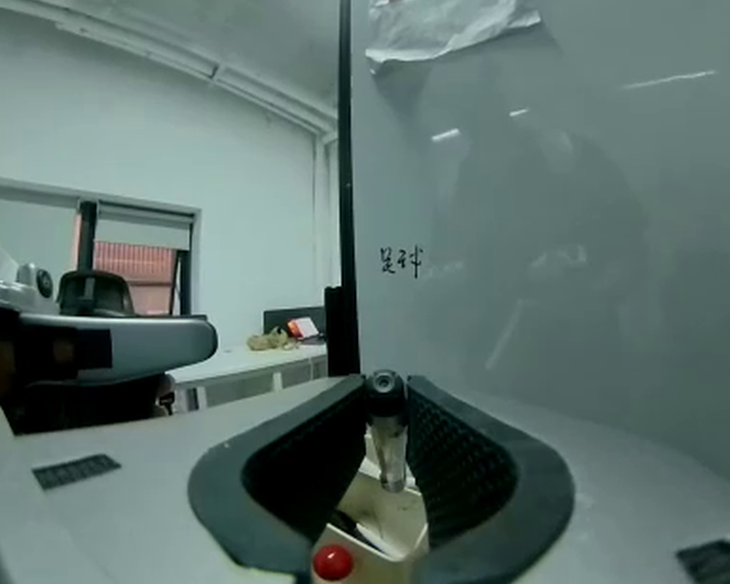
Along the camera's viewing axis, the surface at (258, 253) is 2302 mm out.
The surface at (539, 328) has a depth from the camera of 199 mm.
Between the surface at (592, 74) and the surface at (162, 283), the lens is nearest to the surface at (592, 74).
